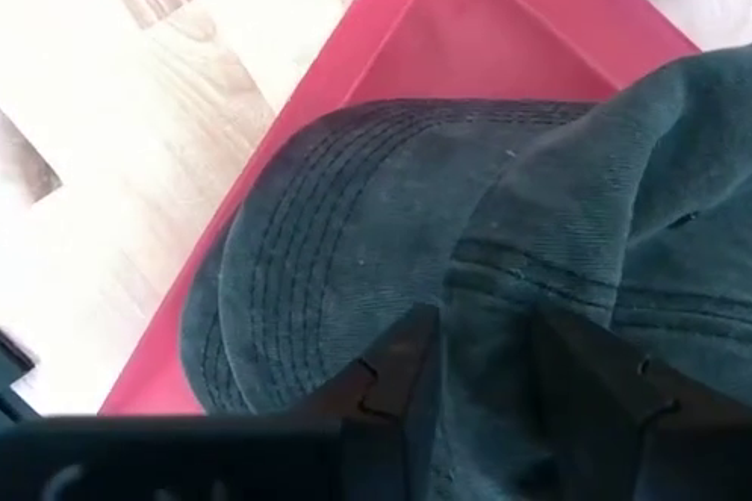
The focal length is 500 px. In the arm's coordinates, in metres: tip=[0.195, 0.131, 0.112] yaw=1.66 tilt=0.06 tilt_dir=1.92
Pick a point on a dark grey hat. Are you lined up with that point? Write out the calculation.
Dark grey hat: at (557, 214)
Going straight down, the gripper lands at: (488, 316)
Offset right in the image ≈ 0.011 m
Offset up in the image ≈ 0.025 m
Image right, in the arm's axes = (cos(yaw), sin(yaw)) = (cos(1.66), sin(1.66)) = (-0.089, 0.996)
Image up, in the arm's axes = (-sin(yaw), cos(yaw)) = (-0.996, -0.089)
Move = offset right × image right + offset up × image up = 0.011 × (-0.089, 0.996) + 0.025 × (-0.996, -0.089) = (-0.026, 0.009) m
Target = tip + move = (0.195, 0.131) + (-0.026, 0.009) = (0.169, 0.140) m
Distance to move = √((-0.026)² + 0.009²) = 0.028 m
Lined up (within 0.02 m)? 0.028 ≥ 0.02, so no
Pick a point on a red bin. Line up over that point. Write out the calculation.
Red bin: at (451, 18)
Going straight down, the gripper lands at: (488, 316)
Offset right in the image ≈ 0.001 m
Offset up in the image ≈ 0.069 m
Image right, in the arm's axes = (cos(yaw), sin(yaw)) = (cos(1.66), sin(1.66)) = (-0.089, 0.996)
Image up, in the arm's axes = (-sin(yaw), cos(yaw)) = (-0.996, -0.089)
Move = offset right × image right + offset up × image up = 0.001 × (-0.089, 0.996) + 0.069 × (-0.996, -0.089) = (-0.069, -0.005) m
Target = tip + move = (0.195, 0.131) + (-0.069, -0.005) = (0.126, 0.126) m
Distance to move = √((-0.069)² + (-0.005)²) = 0.069 m
Already lined up (within 0.02 m)? 0.069 ≥ 0.02, so no
